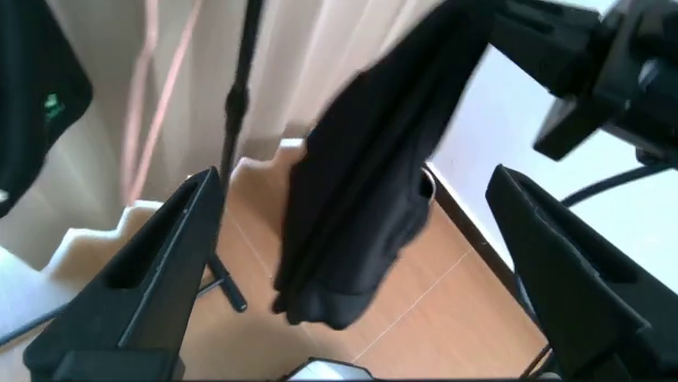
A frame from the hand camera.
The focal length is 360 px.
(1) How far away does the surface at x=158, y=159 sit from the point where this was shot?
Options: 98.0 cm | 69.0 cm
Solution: 98.0 cm
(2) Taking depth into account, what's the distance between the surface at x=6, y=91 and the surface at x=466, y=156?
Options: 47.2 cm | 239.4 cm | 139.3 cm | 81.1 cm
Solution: 139.3 cm
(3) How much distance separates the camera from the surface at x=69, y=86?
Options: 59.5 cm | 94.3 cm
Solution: 59.5 cm
